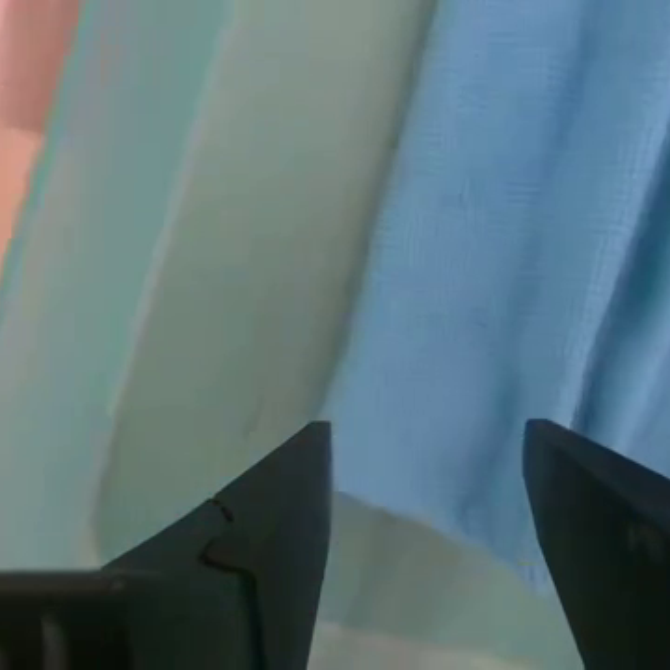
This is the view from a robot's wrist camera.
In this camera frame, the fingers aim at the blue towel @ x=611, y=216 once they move up.
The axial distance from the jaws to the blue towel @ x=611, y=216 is 30 mm.
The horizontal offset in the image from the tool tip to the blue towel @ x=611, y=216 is 39 mm to the right.
